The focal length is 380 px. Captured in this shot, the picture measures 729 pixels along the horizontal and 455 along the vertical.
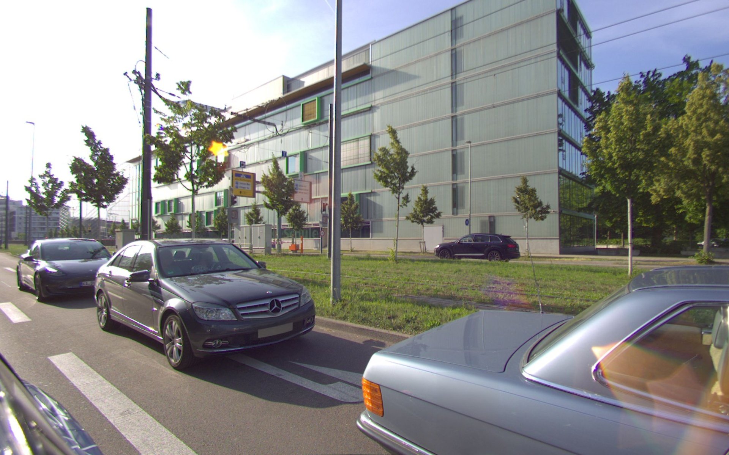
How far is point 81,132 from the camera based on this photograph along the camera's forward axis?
60.4ft

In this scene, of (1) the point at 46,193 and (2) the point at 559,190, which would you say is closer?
(1) the point at 46,193

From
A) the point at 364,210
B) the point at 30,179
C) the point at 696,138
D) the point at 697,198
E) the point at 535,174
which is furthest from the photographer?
the point at 364,210

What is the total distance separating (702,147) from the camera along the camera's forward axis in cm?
2083

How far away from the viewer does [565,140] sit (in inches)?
1447

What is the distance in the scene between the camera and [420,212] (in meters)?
35.9

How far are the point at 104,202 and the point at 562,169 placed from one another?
3592cm

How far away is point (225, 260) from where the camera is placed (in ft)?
21.3

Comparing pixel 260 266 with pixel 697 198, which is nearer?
pixel 260 266

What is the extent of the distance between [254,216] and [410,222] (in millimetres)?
24994

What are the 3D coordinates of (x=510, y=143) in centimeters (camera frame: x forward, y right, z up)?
(3697, 1481, 790)

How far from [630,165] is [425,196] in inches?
959

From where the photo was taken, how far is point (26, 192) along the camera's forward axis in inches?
1021

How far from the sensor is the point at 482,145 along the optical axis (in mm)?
38881

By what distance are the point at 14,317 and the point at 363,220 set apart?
37446mm

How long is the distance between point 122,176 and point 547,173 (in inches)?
1305

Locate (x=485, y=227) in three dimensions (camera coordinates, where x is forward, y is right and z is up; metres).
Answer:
(38.41, 12.82, -0.09)

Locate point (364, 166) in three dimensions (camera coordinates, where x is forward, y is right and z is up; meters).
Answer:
(49.41, 0.70, 7.54)

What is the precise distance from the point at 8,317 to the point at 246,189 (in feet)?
95.5

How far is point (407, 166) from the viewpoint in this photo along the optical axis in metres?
19.4

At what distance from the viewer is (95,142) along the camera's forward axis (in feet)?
60.8

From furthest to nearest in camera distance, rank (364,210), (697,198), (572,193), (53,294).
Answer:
(364,210)
(572,193)
(697,198)
(53,294)

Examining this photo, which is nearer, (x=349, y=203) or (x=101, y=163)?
(x=101, y=163)
